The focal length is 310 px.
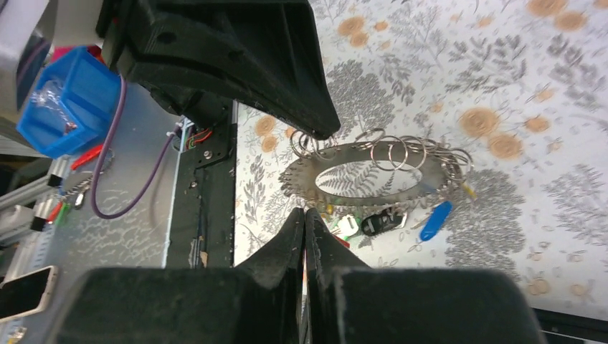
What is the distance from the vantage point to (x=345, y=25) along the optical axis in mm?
525

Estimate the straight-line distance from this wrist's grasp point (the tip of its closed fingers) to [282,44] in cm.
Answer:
9.6

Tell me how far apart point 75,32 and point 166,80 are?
4.1 cm

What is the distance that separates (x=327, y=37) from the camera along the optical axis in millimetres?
531

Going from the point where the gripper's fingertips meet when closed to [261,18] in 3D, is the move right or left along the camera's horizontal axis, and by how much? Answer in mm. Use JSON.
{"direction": "left", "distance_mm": 24}

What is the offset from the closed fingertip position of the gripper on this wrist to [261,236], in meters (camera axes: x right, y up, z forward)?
(-0.060, -0.062, 0.264)

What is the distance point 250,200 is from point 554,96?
1.263 ft

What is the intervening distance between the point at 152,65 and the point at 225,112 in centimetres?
41.1

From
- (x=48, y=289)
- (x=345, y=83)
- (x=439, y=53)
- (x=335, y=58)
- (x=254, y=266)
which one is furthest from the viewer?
(x=48, y=289)

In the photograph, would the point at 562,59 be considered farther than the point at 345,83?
No

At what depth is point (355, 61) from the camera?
476 mm

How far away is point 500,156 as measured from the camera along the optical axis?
1.066ft

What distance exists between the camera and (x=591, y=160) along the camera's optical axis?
0.287m

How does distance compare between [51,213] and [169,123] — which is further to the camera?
[51,213]

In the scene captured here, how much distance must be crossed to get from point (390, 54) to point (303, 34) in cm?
30.9

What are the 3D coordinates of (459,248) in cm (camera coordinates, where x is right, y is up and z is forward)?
(15.0, -7.2, 30.4)

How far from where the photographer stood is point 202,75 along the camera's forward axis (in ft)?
0.524

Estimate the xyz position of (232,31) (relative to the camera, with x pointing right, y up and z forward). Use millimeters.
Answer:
(-35, 67, 144)

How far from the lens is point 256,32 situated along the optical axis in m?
0.167

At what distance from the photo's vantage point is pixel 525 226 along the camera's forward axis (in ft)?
0.944

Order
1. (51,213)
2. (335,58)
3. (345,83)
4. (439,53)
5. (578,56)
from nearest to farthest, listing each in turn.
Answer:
(578,56) < (439,53) < (345,83) < (335,58) < (51,213)

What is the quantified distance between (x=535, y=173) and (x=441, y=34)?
0.235 m

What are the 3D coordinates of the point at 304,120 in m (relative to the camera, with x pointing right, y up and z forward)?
(-0.002, 0.033, 0.187)

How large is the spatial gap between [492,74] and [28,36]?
41.9 centimetres

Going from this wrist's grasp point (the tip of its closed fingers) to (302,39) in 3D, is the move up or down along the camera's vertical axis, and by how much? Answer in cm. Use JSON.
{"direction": "up", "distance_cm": 10.0}

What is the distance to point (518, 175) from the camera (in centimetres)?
30.9

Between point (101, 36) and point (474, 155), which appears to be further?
point (474, 155)
